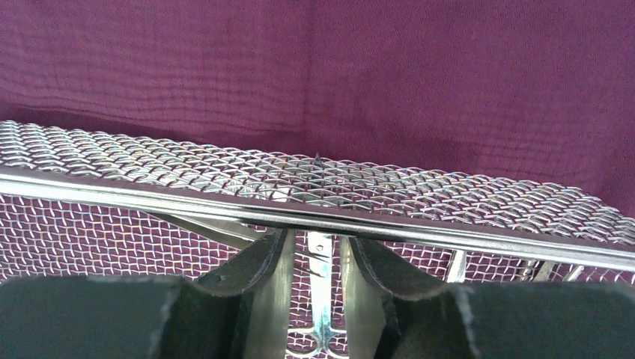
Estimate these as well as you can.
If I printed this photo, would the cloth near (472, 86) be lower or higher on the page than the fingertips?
higher
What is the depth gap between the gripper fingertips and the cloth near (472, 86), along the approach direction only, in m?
0.035 m
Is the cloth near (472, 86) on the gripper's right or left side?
right
